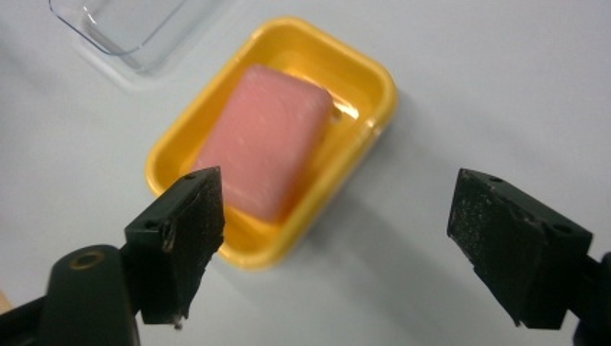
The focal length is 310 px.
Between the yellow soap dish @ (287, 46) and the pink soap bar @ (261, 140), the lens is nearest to the pink soap bar.
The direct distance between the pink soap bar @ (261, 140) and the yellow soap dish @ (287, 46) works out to 7.1 cm.
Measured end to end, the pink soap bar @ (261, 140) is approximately 7.5 cm.
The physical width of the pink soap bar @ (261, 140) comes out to 5.1 cm.
